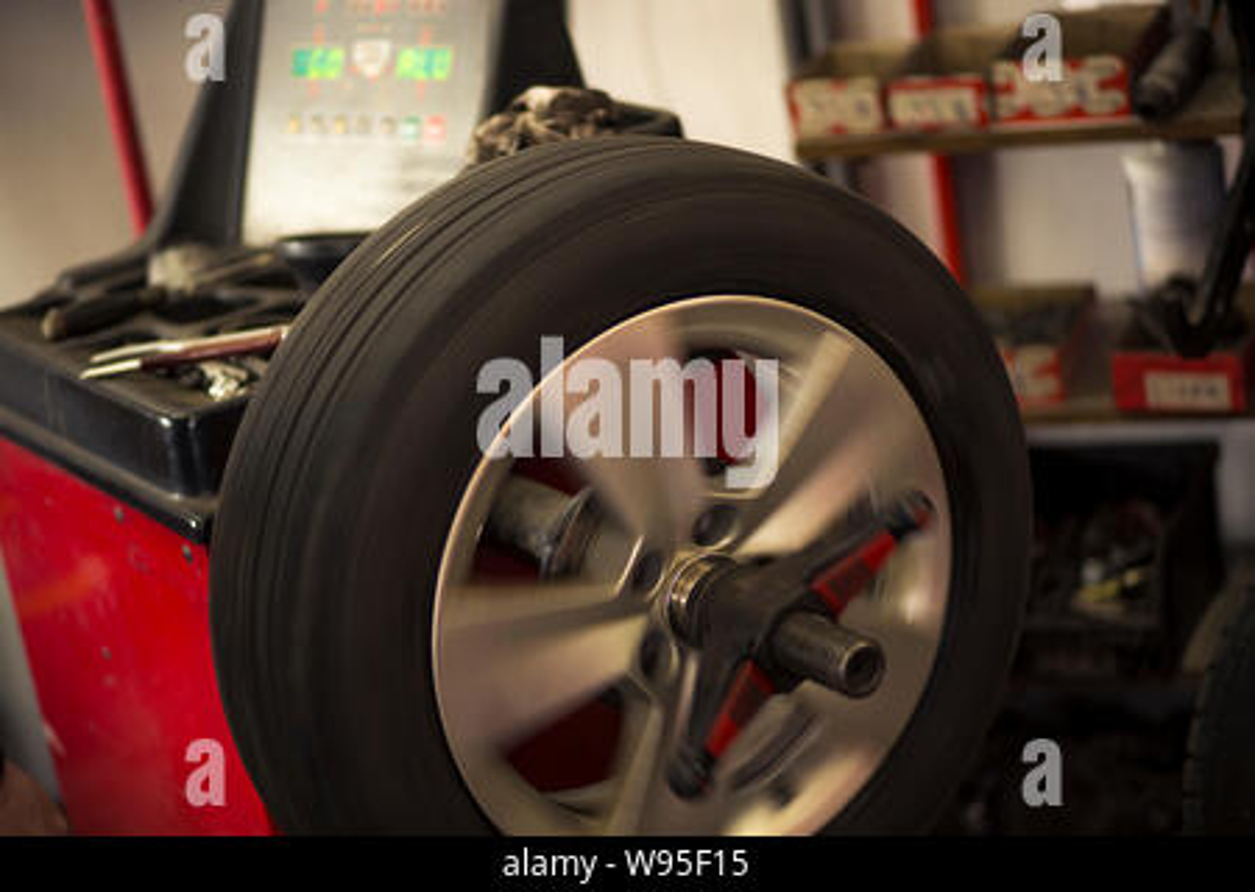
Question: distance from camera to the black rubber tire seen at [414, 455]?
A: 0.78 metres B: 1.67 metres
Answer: B

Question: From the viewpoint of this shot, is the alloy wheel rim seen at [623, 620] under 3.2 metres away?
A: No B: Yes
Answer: B

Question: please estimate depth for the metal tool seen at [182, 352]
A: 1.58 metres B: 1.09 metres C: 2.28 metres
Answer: C

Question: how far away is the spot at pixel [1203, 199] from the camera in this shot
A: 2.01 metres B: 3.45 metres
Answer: B

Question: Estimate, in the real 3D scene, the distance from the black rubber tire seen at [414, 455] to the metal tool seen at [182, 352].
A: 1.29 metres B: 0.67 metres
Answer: B

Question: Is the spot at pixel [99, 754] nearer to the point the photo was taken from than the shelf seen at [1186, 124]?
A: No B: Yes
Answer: B

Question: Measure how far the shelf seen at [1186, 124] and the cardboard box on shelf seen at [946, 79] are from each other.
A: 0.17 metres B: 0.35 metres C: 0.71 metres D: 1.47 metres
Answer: B

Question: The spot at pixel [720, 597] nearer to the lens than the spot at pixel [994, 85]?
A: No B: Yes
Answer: B

